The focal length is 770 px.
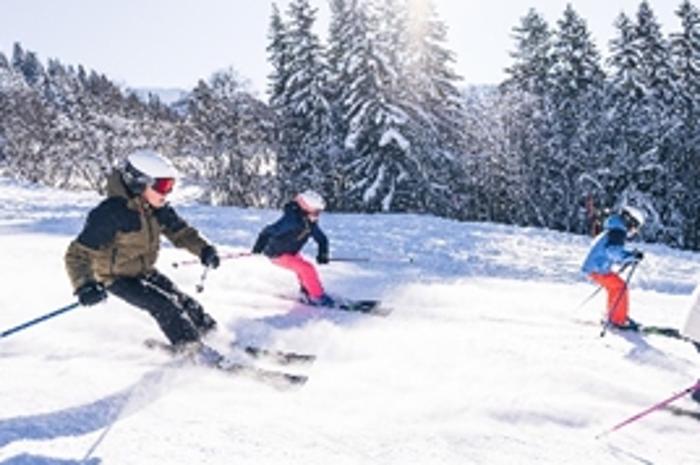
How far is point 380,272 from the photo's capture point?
450 inches

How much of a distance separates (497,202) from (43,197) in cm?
2700

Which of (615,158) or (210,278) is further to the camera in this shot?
(615,158)

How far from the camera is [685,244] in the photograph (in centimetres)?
3382

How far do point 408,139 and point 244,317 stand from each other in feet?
95.3

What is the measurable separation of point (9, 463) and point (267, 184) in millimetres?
42876

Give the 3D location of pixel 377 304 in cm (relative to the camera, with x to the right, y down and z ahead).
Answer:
(35, 86, 914)

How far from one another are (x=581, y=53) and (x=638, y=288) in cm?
3146

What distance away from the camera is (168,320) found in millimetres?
6489

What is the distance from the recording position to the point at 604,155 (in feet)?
119

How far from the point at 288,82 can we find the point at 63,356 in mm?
36498

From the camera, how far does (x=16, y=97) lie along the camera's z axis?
70.1m

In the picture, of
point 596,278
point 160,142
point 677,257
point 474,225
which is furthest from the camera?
point 160,142

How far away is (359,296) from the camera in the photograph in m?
9.91

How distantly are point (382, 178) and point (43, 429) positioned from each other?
31388 millimetres

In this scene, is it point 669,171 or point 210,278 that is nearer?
point 210,278

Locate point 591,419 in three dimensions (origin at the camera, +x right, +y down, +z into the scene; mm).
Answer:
(1675, 1291, 5066)

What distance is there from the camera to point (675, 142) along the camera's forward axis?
33828 millimetres

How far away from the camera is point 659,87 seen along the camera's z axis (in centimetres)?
3529

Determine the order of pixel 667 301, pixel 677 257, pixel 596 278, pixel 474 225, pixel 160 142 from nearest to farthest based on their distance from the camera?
1. pixel 596 278
2. pixel 667 301
3. pixel 677 257
4. pixel 474 225
5. pixel 160 142

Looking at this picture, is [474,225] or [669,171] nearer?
[474,225]

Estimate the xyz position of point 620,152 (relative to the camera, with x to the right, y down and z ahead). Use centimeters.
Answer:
(1286, -382, 3527)

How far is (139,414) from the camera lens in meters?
5.02
